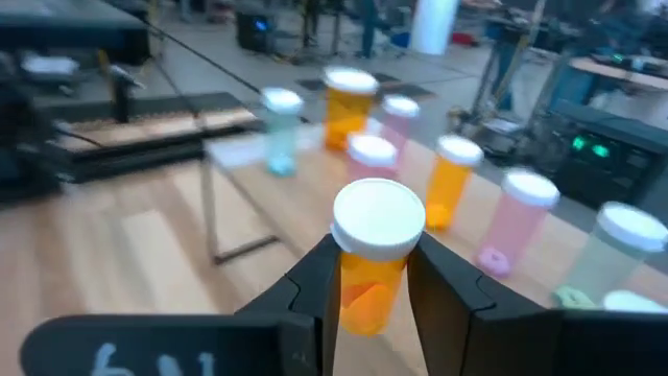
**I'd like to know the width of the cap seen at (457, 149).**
29 millimeters

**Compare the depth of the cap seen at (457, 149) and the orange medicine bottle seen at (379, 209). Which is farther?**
the cap

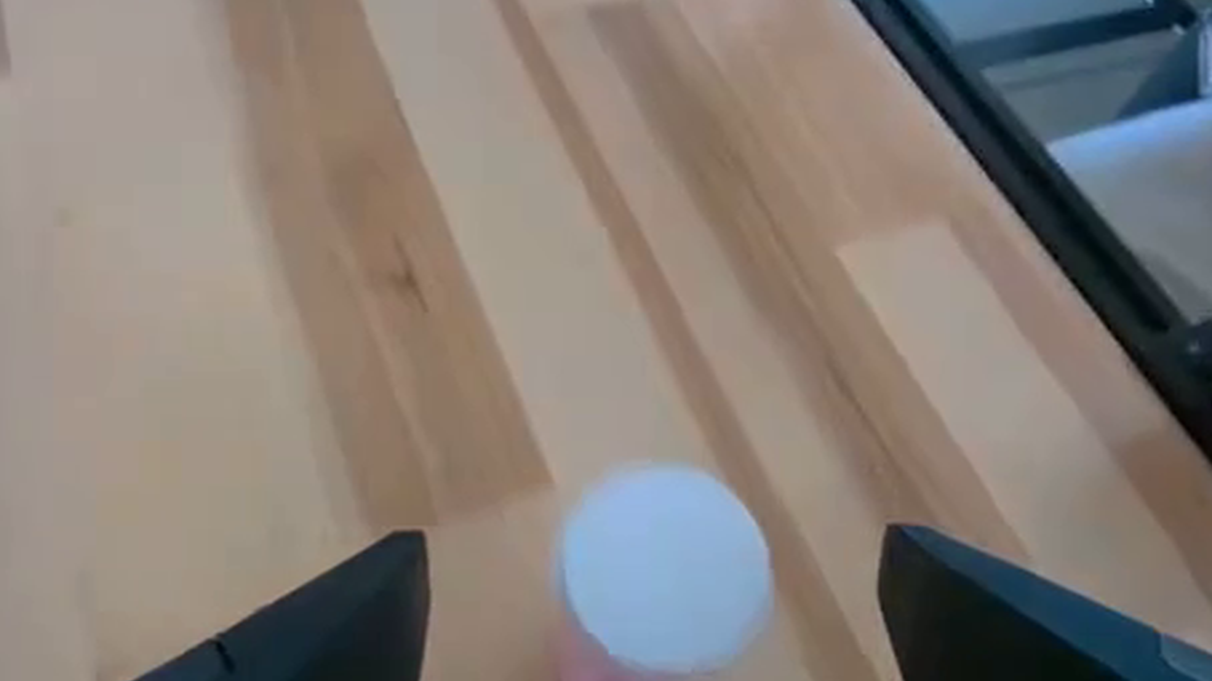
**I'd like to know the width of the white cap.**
28 millimeters

